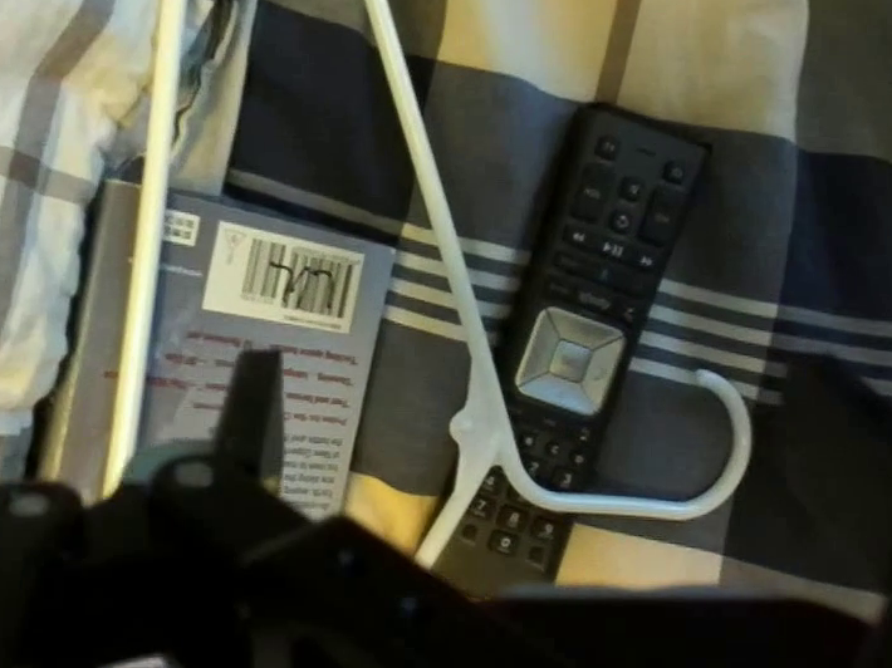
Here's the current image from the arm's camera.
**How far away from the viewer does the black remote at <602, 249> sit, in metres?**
0.332 m.

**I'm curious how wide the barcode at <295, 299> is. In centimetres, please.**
2.1 cm.

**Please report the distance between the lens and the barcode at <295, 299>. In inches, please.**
12.2 in.

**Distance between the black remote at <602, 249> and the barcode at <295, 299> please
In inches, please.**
4.4 in.

